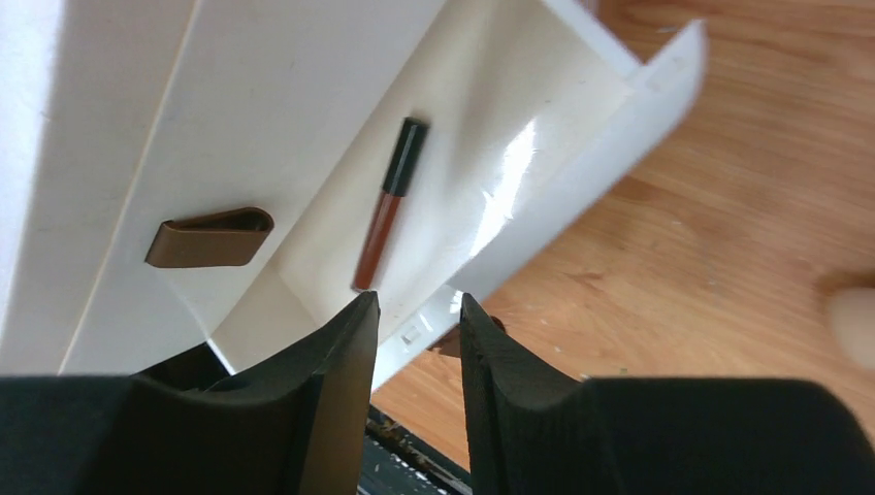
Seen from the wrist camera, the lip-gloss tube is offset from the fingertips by 4 mm to the left.
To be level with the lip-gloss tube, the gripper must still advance 104 mm.
